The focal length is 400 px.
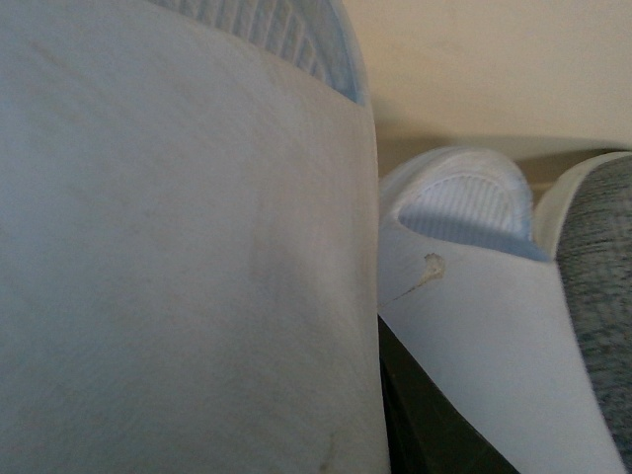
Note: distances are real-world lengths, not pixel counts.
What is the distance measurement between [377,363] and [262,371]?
0.02 metres

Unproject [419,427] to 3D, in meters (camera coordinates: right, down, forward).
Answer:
(0.016, 0.029, 0.061)

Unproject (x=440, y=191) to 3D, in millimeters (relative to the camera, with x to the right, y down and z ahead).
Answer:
(44, -18, 137)

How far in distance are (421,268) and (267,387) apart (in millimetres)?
63

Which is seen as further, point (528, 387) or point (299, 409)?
point (528, 387)

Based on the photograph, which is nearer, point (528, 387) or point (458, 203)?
point (528, 387)

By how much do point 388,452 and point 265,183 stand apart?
0.05m

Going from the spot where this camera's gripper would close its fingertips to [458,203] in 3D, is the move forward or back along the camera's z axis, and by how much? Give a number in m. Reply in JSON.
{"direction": "forward", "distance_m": 0.038}

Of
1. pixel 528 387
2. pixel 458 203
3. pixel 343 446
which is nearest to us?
pixel 343 446

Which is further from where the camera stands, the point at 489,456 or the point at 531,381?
the point at 531,381

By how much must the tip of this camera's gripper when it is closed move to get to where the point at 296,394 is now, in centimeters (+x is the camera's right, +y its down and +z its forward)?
(-1.2, 0.2, -4.2)

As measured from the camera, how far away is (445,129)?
18.2cm

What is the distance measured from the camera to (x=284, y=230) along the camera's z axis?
62 mm

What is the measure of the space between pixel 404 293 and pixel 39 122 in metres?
0.09

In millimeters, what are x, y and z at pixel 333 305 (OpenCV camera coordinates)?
(3, 11, 66)

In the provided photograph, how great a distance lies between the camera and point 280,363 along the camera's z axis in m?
0.06

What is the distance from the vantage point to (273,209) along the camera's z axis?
0.06m

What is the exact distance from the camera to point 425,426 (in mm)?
61

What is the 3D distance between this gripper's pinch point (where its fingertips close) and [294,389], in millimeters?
44

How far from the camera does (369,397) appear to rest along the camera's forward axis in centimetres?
6.6

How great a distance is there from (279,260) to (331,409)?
24mm

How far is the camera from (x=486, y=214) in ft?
0.47

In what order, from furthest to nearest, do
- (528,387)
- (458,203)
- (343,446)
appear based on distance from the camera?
(458,203)
(528,387)
(343,446)

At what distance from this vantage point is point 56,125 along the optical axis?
61mm

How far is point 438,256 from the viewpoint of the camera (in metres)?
0.11

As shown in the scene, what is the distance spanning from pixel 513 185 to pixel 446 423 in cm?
11.4
